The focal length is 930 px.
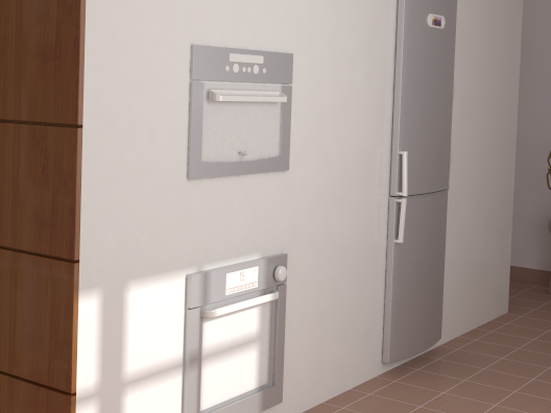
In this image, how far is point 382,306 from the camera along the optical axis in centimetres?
442

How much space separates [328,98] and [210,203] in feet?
2.82

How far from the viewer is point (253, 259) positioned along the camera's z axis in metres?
3.49

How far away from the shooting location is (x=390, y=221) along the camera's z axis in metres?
4.37

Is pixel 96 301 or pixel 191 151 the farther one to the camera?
pixel 191 151

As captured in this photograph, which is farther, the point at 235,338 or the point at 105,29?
the point at 235,338

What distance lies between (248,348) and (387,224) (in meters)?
1.17

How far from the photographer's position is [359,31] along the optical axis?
399 centimetres

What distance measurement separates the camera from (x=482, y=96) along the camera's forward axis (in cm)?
522

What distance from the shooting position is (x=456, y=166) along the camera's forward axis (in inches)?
197

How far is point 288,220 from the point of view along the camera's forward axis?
3.67m

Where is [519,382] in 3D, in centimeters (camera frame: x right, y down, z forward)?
(113, 81, 445)

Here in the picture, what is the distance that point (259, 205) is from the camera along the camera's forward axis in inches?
137

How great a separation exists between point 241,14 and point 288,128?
524mm

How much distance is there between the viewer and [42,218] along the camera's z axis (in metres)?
2.79

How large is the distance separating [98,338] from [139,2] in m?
1.04

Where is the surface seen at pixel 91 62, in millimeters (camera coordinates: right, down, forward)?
(-544, -426, 2686)

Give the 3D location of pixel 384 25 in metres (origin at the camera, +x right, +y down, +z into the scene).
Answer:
(0.49, -0.82, 4.18)

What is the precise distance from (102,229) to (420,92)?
210cm

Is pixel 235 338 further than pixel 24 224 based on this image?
Yes

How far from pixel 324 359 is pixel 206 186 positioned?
1164 millimetres

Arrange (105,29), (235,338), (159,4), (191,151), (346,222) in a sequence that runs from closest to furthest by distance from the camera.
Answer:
(105,29) → (159,4) → (191,151) → (235,338) → (346,222)

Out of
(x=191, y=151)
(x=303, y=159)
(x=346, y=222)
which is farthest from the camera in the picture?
(x=346, y=222)
